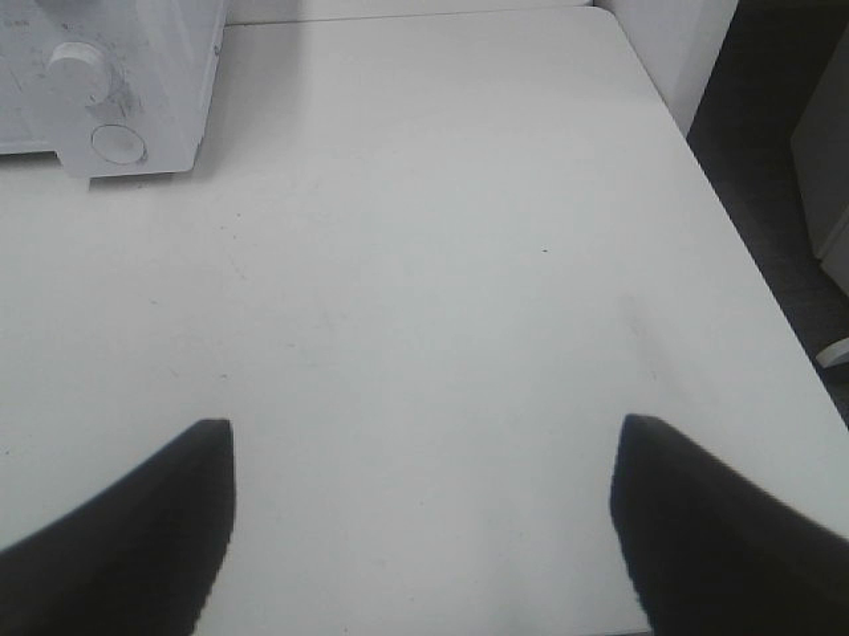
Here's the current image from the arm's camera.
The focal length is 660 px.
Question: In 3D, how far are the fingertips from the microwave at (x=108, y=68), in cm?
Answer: 40.7

